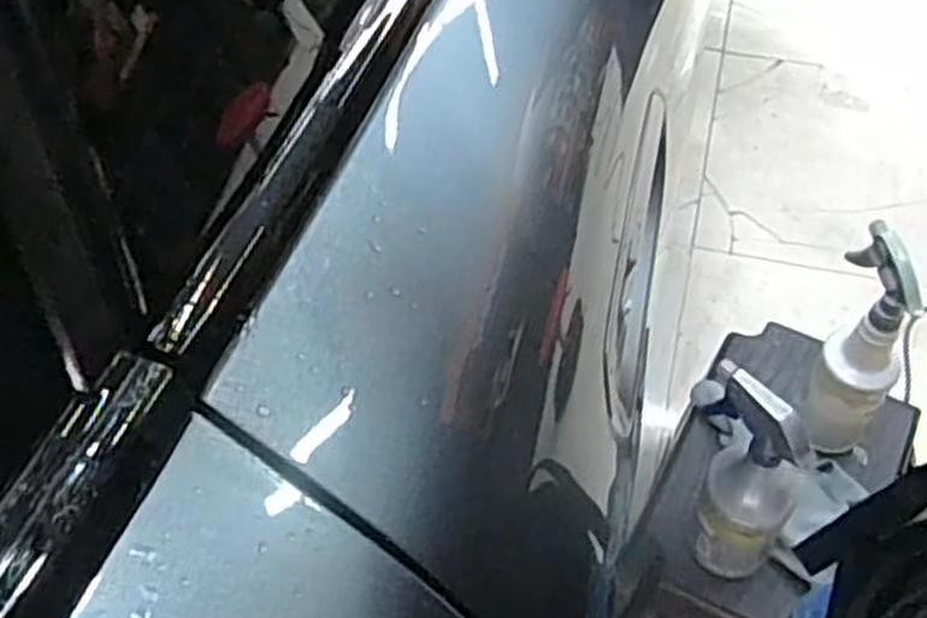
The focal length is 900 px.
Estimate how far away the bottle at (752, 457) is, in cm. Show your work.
Edge pixels: (732, 361), (733, 579)
True span ≈ 21.7 cm
Span in pixels = √((733 - 732)² + (579 - 361)²) = 218 px
Depth = focal length · true span / span in pixels = 900 · 21.7 / 218 = 89.6 cm
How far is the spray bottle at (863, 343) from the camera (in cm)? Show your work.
Edge pixels: (894, 231), (829, 455)
True span ≈ 25.4 cm
Span in pixels = √((894 - 829)² + (455 - 231)²) = 233 px
Depth = focal length · true span / span in pixels = 900 · 25.4 / 233 = 98.1 cm
